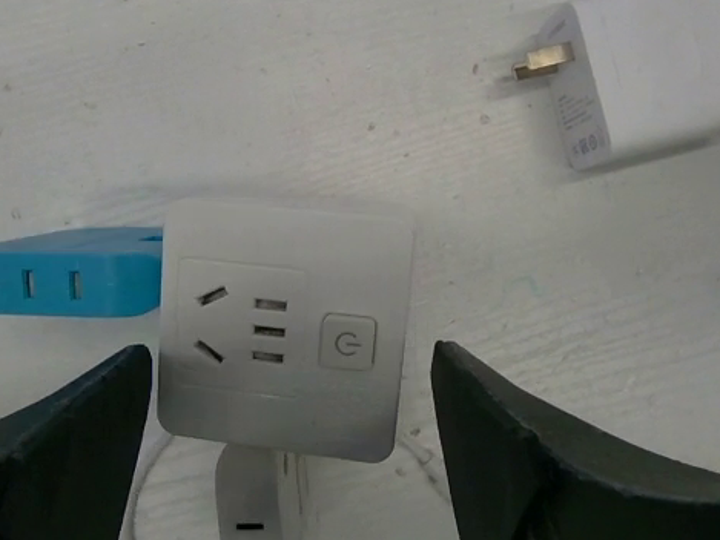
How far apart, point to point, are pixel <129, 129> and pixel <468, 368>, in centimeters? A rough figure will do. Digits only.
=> 15
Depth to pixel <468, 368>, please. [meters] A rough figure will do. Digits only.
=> 0.12
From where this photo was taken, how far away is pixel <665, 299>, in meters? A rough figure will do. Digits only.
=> 0.23
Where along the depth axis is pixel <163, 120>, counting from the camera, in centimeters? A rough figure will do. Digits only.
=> 21
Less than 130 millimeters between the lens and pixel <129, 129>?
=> No.
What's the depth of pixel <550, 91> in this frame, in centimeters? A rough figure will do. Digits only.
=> 22
